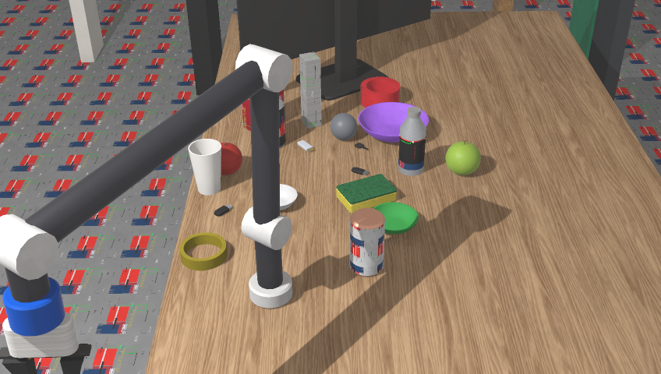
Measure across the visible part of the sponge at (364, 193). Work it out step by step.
Actual span ≈ 12.1 cm
Edges: (340, 200), (393, 186)
Span in pixels = √((393 - 340)² + (200 - 186)²) = 55 px
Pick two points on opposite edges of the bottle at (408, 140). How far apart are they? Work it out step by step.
Actual span ≈ 5.8 cm
Edges: (399, 140), (425, 142)
Span in pixels = √((425 - 399)² + (142 - 140)²) = 26 px
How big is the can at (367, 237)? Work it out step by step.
Actual span ≈ 13.3 cm
Edges: (367, 208), (367, 276)
Span in pixels = 276 - 208 = 68 px
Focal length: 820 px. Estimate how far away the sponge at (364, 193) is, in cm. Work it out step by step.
Depth = focal length · actual span / span in pixels = 820 · 12.1 / 55 = 180.4 cm
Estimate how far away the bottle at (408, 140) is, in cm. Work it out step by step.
Depth = focal length · actual span / span in pixels = 820 · 5.8 / 26 = 182.9 cm
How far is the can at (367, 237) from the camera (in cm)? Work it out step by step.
Depth = focal length · actual span / span in pixels = 820 · 13.3 / 68 = 160.4 cm
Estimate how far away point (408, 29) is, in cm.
257.3
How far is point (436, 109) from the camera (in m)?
2.140
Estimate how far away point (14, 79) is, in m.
3.650
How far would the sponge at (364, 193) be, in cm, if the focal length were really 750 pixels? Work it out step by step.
Depth = focal length · actual span / span in pixels = 750 · 12.1 / 55 = 165.0 cm
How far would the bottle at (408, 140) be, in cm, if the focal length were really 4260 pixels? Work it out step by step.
Depth = focal length · actual span / span in pixels = 4260 · 5.8 / 26 = 950.3 cm
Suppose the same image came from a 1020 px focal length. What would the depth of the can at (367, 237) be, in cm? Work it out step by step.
Depth = focal length · actual span / span in pixels = 1020 · 13.3 / 68 = 199.5 cm
